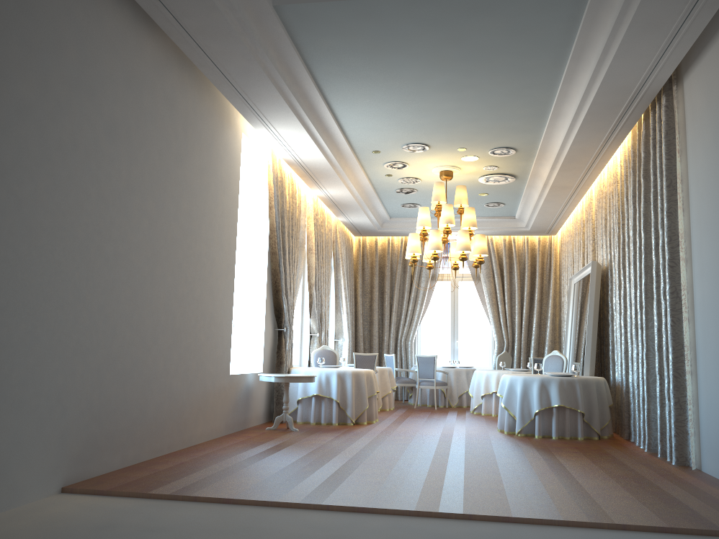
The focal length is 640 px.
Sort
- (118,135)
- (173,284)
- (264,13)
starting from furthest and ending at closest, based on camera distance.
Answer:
(173,284)
(264,13)
(118,135)

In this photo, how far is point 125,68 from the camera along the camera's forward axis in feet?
19.0

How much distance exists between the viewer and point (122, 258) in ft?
18.9

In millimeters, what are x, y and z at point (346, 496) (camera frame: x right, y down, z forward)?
(-101, 1719, 4848)

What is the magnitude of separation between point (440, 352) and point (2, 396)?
18.9 metres

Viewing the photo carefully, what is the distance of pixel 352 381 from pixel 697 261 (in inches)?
205

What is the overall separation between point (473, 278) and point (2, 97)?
1273cm

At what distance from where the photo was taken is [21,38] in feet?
14.6

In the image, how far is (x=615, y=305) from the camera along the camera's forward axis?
9732mm

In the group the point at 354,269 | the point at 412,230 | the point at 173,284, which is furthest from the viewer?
the point at 354,269

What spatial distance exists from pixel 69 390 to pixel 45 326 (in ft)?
1.96

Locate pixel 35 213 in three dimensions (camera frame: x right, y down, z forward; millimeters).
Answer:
(-2326, -401, 4593)

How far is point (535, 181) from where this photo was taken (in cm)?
1156

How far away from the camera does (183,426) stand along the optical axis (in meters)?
6.99

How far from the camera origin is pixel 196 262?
731 centimetres

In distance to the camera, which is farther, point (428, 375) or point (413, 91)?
point (428, 375)

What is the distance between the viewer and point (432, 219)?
15012mm

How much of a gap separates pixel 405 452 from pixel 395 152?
5.07 meters

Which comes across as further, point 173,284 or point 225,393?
point 225,393

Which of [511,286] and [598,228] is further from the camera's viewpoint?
[511,286]

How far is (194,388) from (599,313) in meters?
6.83

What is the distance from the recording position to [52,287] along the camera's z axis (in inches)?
189

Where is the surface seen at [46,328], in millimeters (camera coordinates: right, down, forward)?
(-2310, 439, 4717)
